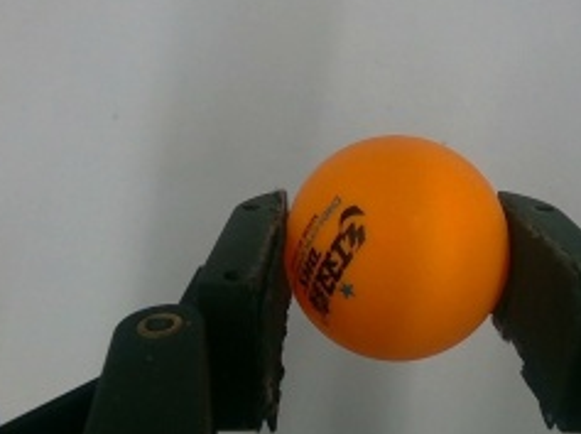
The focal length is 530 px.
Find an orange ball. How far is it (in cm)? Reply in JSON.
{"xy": [398, 231], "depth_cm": 7.3}
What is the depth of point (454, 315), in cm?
7.6
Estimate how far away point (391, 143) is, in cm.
8.7
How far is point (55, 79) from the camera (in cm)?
22.3
